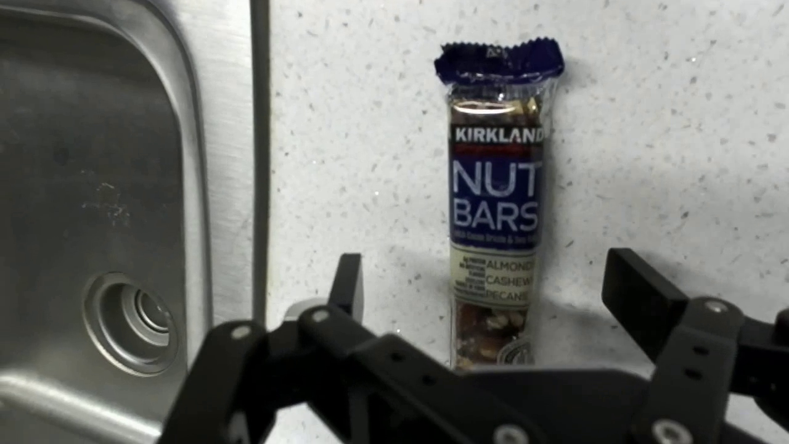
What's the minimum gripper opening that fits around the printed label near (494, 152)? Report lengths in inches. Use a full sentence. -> Width-wise, the printed label near (494, 152) comes in at 1.2 in.
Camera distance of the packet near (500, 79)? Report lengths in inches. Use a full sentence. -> The camera sees the packet near (500, 79) at a depth of 6.1 in.
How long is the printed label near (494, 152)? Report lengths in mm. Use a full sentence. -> End to end, the printed label near (494, 152) spans about 66 mm.
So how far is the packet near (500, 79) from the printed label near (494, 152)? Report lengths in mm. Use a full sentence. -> The vector from the packet near (500, 79) to the printed label near (494, 152) has a length of 25 mm.
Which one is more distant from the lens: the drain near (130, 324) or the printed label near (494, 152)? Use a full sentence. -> Between the drain near (130, 324) and the printed label near (494, 152), the object deeper in the scene is the drain.
